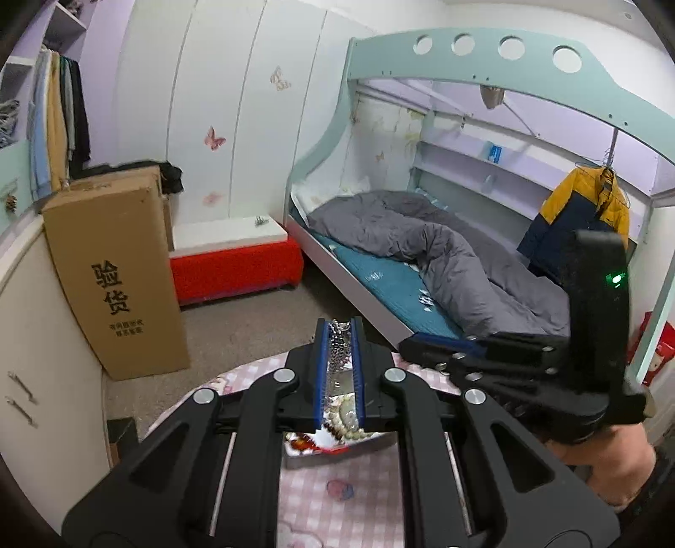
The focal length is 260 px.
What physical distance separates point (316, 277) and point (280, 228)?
48.5cm

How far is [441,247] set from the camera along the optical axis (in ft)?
3.683

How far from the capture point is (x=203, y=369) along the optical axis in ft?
3.288

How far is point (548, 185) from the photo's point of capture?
1.226 meters

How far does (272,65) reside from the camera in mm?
1146

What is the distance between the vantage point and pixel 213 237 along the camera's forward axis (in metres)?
1.278

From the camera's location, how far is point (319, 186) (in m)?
1.732

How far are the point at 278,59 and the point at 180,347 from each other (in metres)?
1.583

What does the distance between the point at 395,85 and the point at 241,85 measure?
1095 millimetres

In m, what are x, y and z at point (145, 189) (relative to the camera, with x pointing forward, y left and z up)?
(0.584, 0.565, 0.206)

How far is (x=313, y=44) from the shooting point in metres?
1.180

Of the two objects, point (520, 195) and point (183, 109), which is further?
point (520, 195)

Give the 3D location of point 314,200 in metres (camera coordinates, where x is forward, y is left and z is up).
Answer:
(1.583, 0.159, 0.370)

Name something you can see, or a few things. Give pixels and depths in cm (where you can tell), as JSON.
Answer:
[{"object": "silver chain necklace", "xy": [338, 344]}, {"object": "grey duvet", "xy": [426, 249], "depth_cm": 120.5}, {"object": "grey metal box", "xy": [303, 458], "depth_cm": 19.4}]

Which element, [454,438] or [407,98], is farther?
[407,98]

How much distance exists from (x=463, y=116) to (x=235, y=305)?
2151mm

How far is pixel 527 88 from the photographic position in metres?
0.590

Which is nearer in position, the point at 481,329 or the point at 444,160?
the point at 481,329
